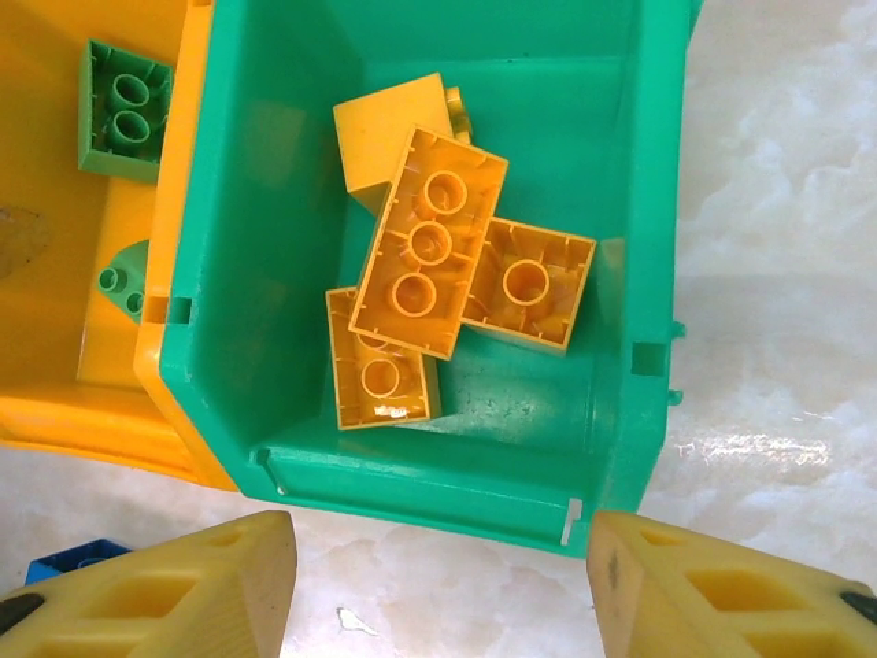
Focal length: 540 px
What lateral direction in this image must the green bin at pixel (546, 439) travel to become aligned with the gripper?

Left.

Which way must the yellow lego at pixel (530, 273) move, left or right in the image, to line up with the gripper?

Left.

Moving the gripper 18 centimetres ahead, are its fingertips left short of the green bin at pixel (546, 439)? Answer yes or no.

No.

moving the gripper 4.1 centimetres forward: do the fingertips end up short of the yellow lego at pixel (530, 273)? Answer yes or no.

Yes.

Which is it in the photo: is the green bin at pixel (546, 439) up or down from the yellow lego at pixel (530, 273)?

Down.

